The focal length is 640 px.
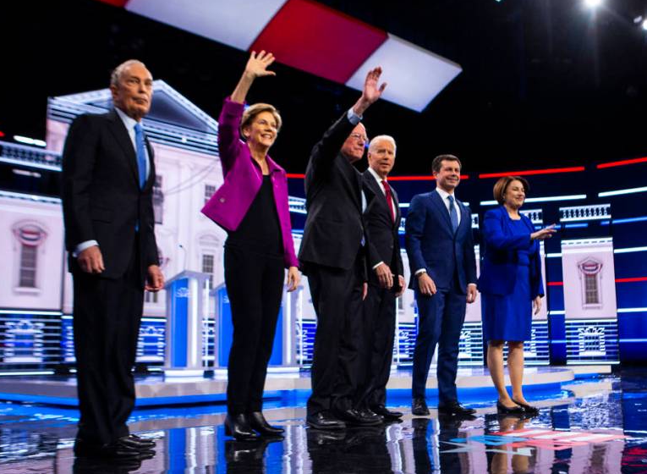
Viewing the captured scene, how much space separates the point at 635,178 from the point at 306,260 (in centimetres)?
961

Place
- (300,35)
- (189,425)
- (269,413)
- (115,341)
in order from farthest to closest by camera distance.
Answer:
1. (300,35)
2. (269,413)
3. (189,425)
4. (115,341)

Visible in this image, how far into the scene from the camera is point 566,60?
9269mm

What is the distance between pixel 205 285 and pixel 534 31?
19.0 feet

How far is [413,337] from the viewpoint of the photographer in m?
10.5

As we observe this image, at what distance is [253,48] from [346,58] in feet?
4.40

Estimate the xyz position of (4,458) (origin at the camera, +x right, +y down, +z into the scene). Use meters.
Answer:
(-1.07, 0.74, 2.19)

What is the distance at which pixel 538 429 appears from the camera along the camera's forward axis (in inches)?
104

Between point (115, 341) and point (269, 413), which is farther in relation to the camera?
point (269, 413)

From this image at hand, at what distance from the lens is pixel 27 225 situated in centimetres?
816

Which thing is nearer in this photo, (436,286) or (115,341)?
(115,341)

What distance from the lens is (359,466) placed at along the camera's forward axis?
1.81 meters

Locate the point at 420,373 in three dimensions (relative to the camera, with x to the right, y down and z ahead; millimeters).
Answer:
(516, 724, 3390)

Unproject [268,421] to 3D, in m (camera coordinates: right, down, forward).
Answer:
(-0.28, 0.94, 3.31)

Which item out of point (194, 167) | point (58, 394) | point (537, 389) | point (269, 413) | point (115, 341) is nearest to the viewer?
point (115, 341)

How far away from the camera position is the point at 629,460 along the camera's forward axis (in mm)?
1842

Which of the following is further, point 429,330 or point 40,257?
point 40,257

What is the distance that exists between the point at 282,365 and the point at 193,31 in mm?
4128

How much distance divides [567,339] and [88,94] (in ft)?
26.7

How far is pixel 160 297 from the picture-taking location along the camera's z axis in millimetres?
9448

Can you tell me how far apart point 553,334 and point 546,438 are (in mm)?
8721

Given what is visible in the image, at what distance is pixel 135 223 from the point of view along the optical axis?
217 centimetres

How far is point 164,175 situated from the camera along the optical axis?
956 centimetres
